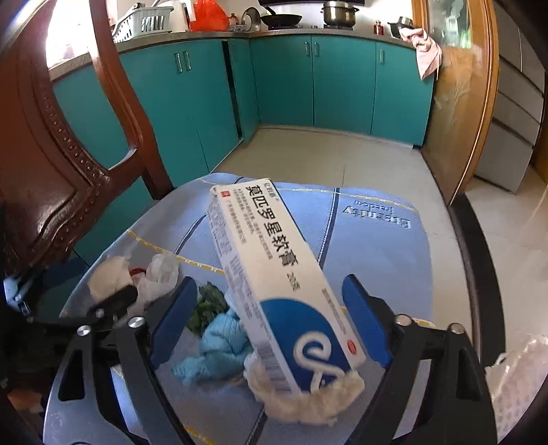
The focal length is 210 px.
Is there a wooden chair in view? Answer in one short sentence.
Yes, part of a wooden chair is visible on the left.
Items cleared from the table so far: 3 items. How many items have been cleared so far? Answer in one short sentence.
So far, 3 items have been cleared.
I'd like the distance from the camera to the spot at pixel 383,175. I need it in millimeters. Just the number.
1038
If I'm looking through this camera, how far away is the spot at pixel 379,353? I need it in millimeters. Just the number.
62
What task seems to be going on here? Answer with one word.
Cleaning
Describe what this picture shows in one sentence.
A black gripper holds a white box with Chinese writing over a table scattered with crumpled scraps, with a kitchen in the background.
